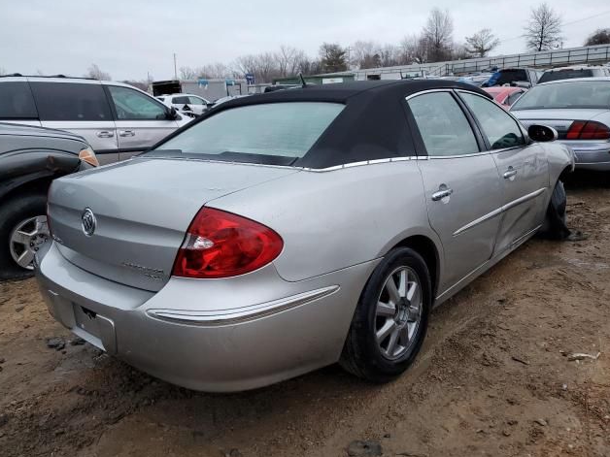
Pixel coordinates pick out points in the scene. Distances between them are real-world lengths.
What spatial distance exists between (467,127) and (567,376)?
1625 mm

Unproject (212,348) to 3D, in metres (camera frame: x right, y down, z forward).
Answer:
(-0.34, 0.44, 1.86)

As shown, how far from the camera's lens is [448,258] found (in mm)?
2876

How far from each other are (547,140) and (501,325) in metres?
1.77

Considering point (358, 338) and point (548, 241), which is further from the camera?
point (548, 241)

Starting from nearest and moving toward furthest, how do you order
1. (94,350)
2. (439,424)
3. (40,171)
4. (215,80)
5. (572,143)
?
(439,424)
(94,350)
(40,171)
(572,143)
(215,80)

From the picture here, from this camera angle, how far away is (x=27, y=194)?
4.16 metres

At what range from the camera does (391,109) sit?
2.72m

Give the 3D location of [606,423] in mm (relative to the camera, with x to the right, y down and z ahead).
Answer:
(1323, 856, 2213)

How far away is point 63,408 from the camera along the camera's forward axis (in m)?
2.50

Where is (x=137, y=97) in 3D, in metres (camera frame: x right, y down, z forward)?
(-2.41, -1.89, 7.23)

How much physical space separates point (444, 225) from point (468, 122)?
38.3 inches

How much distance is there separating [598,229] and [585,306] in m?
2.11

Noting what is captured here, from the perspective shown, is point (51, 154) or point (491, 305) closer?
point (491, 305)

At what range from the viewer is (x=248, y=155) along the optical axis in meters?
2.50

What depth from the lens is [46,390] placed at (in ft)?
8.68

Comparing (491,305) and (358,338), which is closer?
(358,338)

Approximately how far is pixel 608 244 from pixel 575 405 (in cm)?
283

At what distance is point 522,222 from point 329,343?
7.78 ft

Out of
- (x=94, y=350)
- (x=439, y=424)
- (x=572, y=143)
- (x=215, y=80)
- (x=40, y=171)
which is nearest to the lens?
(x=439, y=424)

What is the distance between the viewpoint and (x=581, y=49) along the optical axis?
5046 cm

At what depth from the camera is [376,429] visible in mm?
2274

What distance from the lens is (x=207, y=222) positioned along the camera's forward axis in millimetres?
1896
